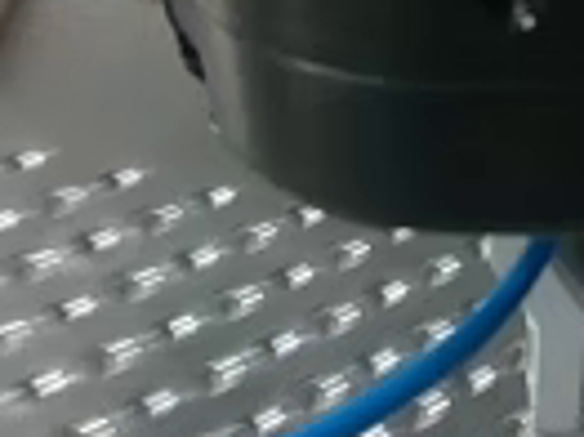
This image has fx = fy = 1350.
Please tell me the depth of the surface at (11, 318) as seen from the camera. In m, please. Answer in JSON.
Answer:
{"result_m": 0.267}
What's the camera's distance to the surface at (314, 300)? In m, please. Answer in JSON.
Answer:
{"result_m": 0.279}
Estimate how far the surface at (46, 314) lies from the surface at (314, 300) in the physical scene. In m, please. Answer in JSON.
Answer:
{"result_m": 0.052}
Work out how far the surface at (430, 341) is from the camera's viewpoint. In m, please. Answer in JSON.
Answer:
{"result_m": 0.273}
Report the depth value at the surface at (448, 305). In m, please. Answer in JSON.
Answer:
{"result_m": 0.282}
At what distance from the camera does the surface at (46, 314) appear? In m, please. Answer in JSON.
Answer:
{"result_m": 0.270}
